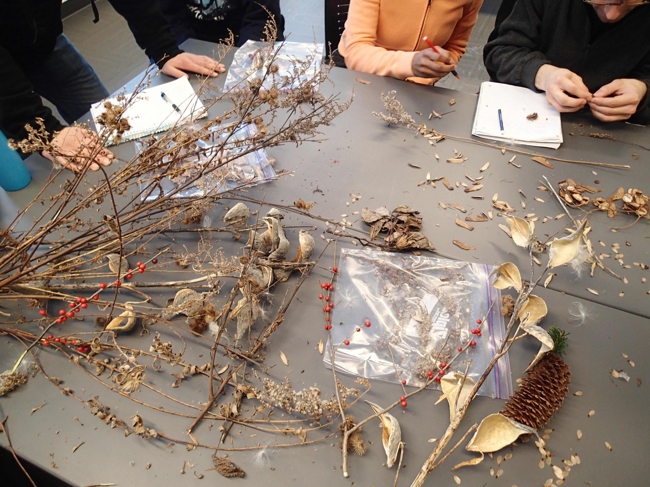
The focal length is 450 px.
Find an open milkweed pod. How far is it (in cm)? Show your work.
Pixel: (496, 434)
Endpoints: (465, 447), (529, 426)
Apparent span = √((529 − 465)² + (447 − 426)²) = 67 px
Real span ≈ 8.7 cm
Depth = focal length × real span ÷ apparent span = 450 × 8.7 ÷ 67 = 58.4 cm
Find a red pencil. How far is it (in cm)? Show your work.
Pixel: (438, 52)
Endpoints: (424, 36), (459, 78)
Apparent span = √((459 − 424)² + (78 − 36)²) = 55 px
Real span ≈ 12.5 cm
Depth = focal length × real span ÷ apparent span = 450 × 12.5 ÷ 55 = 102.3 cm
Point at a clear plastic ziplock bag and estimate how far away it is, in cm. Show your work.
Pixel: (415, 319)
Endpoints: (332, 299), (502, 338)
Apparent span = √((502 − 332)² + (338 − 299)²) = 174 px
Real span ≈ 27.8 cm
Depth = focal length × real span ÷ apparent span = 450 × 27.8 ÷ 174 = 71.9 cm
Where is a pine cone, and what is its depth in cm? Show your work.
Pixel: (540, 393)
Endpoints: (519, 422), (563, 360)
Apparent span = √((563 − 519)² + (422 − 360)²) = 76 px
Real span ≈ 10.4 cm
Depth = focal length × real span ÷ apparent span = 450 × 10.4 ÷ 76 = 61.6 cm
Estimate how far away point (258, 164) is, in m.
0.901
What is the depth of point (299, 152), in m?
0.931
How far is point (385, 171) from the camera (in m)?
0.897
